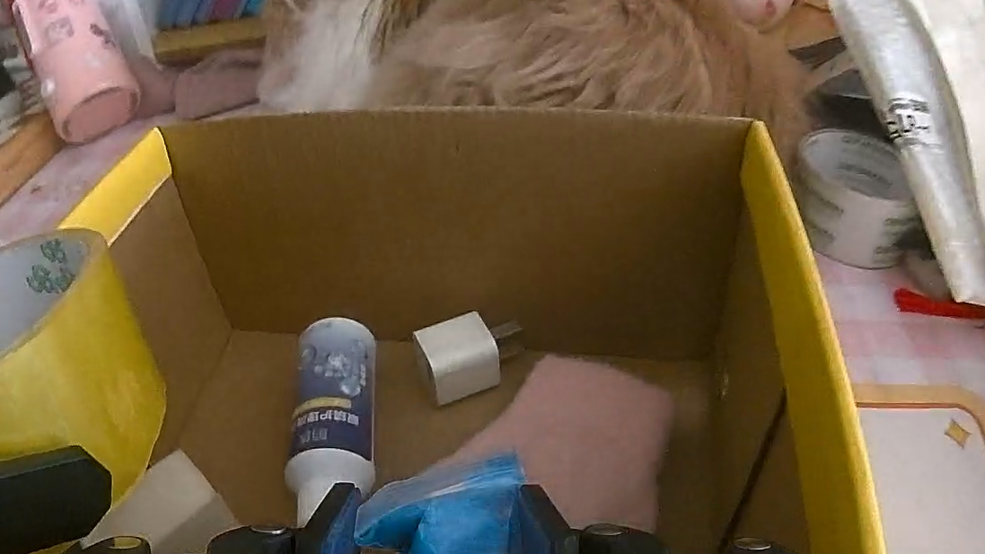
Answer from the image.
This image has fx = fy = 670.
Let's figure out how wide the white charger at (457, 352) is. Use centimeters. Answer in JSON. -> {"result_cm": 3.2}
